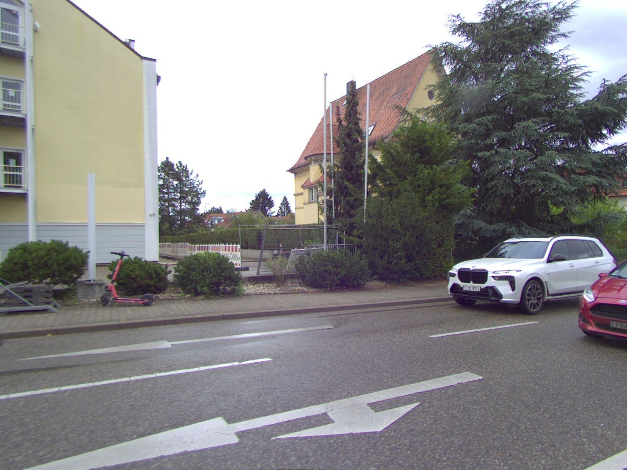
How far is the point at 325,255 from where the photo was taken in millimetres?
12163

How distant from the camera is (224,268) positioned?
10.2m

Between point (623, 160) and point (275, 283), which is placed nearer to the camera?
point (275, 283)

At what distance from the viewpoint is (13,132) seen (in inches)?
696

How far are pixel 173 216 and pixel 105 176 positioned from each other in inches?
1515

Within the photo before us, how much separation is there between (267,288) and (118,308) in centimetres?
432

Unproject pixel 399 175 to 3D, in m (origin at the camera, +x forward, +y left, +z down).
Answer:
(14.93, -3.26, -2.17)

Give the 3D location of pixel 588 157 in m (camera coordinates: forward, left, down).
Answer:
(18.72, -12.88, -3.49)

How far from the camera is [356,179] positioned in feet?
54.5

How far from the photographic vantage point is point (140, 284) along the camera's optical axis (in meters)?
9.41

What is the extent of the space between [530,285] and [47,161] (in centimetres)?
2075

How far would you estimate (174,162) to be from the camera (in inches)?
2435

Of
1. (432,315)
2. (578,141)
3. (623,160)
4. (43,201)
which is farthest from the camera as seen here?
(578,141)

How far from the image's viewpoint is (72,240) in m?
18.9

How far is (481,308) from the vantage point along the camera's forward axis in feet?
31.0

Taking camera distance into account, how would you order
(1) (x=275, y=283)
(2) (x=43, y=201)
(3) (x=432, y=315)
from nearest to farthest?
(3) (x=432, y=315)
(1) (x=275, y=283)
(2) (x=43, y=201)

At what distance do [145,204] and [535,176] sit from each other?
19.7 m

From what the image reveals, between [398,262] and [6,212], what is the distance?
58.8ft

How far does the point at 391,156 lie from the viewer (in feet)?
48.0

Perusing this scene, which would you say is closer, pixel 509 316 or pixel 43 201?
pixel 509 316

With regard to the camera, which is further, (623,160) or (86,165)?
(623,160)

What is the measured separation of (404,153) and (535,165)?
819 centimetres

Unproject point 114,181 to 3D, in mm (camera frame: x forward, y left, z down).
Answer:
(19985, 10541, -2741)
